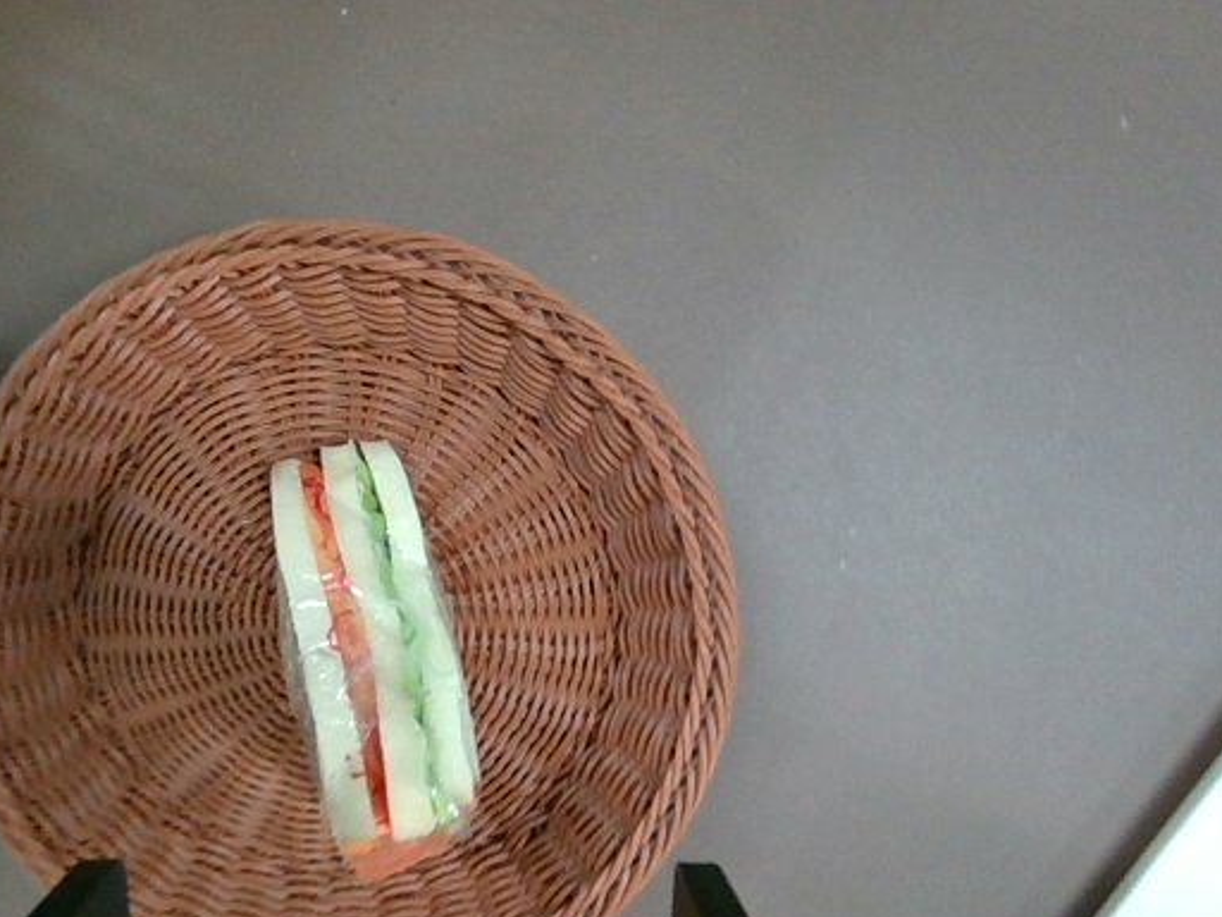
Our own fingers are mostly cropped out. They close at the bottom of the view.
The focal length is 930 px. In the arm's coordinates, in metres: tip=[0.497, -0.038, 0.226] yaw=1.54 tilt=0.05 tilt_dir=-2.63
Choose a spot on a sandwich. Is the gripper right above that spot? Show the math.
Sandwich: pixel (378, 677)
Going straight down, the gripper lands at: (445, 702)
Error right in the image ≈ -0.021 m
Error up in the image ≈ 0.007 m
Image right, in the arm's axes = (cos(yaw), sin(yaw)) = (cos(1.54), sin(1.54)) = (0.031, 1.000)
Image up, in the arm's axes = (-sin(yaw), cos(yaw)) = (-1.000, 0.031)
Move = error right * image right + error up * image up = -0.021 * (0.031, 1.000) + 0.007 * (-1.000, 0.031) = (-0.008, -0.021) m
New position = tip + move = (0.497, -0.038) + (-0.008, -0.021) = (0.489, -0.059) m
Distance to move = sqrt((-0.008)^2 + (-0.021)^2) = 0.022 m
Lined up (within 0.02 m)? 0.022 >= 0.02, so no
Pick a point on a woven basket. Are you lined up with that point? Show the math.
Woven basket: pixel (101, 617)
Going straight down, the gripper lands at: (445, 702)
Error right in the image ≈ -0.144 m
Error up in the image ≈ 0.013 m
Image right, in the arm's axes = (cos(yaw), sin(yaw)) = (cos(1.54), sin(1.54)) = (0.031, 1.000)
Image up, in the arm's axes = (-sin(yaw), cos(yaw)) = (-1.000, 0.031)
Move = error right * image right + error up * image up = -0.144 * (0.031, 1.000) + 0.013 * (-1.000, 0.031) = (-0.017, -0.144) m
New position = tip + move = (0.497, -0.038) + (-0.017, -0.144) = (0.480, -0.182) m
Distance to move = sqrt((-0.017)^2 + (-0.144)^2) = 0.145 m
Lined up (within 0.02 m)? 0.145 >= 0.02, so no
